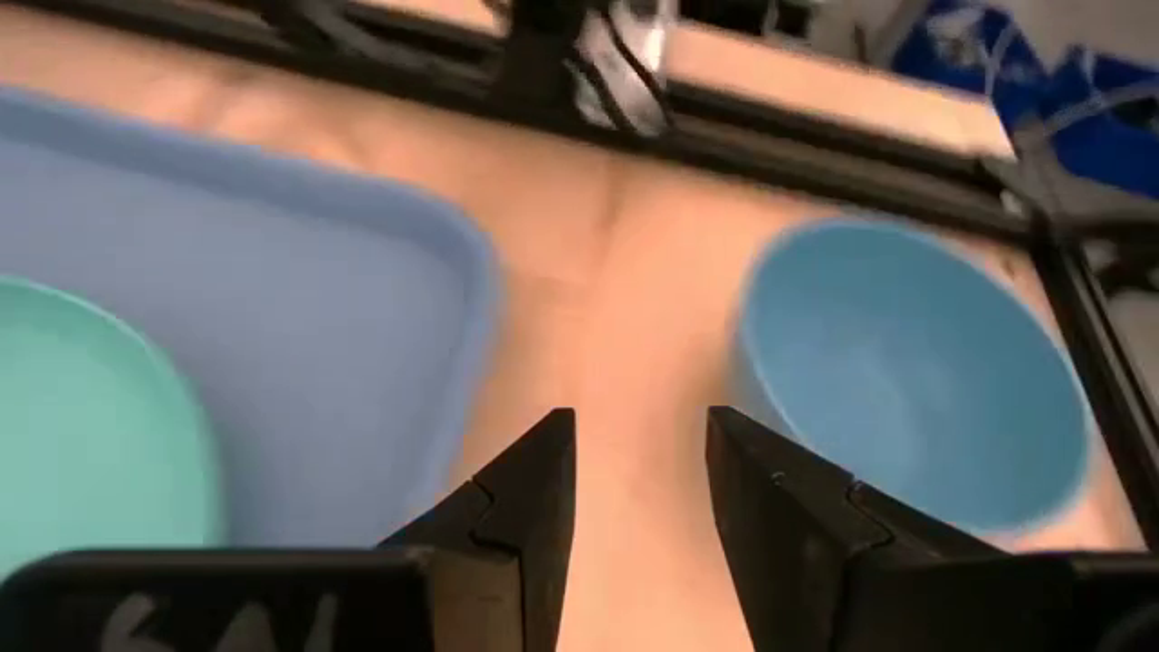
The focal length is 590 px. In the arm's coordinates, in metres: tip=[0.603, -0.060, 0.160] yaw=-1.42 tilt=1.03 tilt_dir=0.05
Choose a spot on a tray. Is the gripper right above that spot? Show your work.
Tray: at (363, 288)
Where the gripper would land: (542, 614)
Gap right in the picture ≈ -0.101 m
Gap up in the picture ≈ 0.147 m
Picture right, in the arm's axes = (cos(yaw), sin(yaw)) = (cos(-1.42), sin(-1.42)) = (0.150, -0.989)
Picture up, in the arm's axes = (-sin(yaw), cos(yaw)) = (0.989, 0.150)
Move = gap right × picture right + gap up × picture up = -0.101 × (0.150, -0.989) + 0.147 × (0.989, 0.150) = (0.130, 0.122) m
Target = tip + move = (0.603, -0.060) + (0.130, 0.122) = (0.733, 0.062) m
Length of the move = √(0.130² + 0.122²) = 0.178 m
Lined up (within 0.02 m)? 0.178 ≥ 0.02, so no
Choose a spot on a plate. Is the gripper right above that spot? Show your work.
Plate: at (91, 435)
Where the gripper would land: (542, 614)
Gap right in the picture ≈ -0.190 m
Gap up in the picture ≈ 0.058 m
Picture right, in the arm's axes = (cos(yaw), sin(yaw)) = (cos(-1.42), sin(-1.42)) = (0.150, -0.989)
Picture up, in the arm's axes = (-sin(yaw), cos(yaw)) = (0.989, 0.150)
Move = gap right × picture right + gap up × picture up = -0.190 × (0.150, -0.989) + 0.058 × (0.989, 0.150) = (0.029, 0.197) m
Target = tip + move = (0.603, -0.060) + (0.029, 0.197) = (0.632, 0.137) m
Length of the move = √(0.029² + 0.197²) = 0.199 m
Lined up (within 0.02 m)? 0.199 ≥ 0.02, so no
